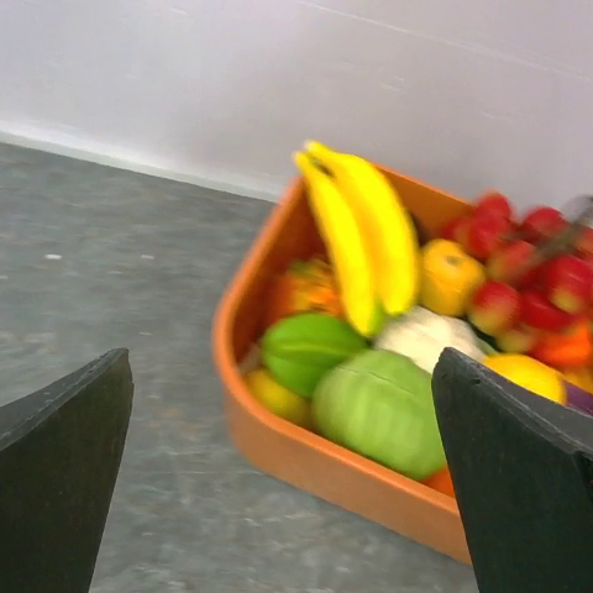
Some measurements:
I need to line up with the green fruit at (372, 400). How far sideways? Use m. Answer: Approximately 0.055 m to the right.
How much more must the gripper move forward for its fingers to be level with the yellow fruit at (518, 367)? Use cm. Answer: That'd be 12.1 cm.
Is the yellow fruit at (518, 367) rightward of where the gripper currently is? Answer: Yes
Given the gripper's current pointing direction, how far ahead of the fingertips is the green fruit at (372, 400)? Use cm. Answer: About 8.2 cm.
